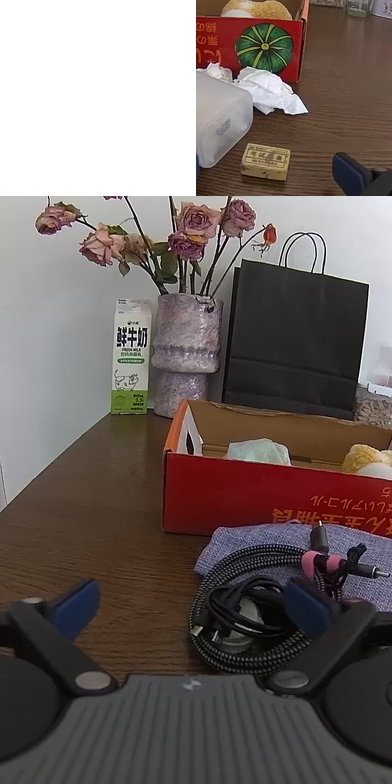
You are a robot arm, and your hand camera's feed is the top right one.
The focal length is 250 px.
Is the width of the small yellowish rectangular eraser block at 265,161 above 20mm? Reply YES or NO. YES
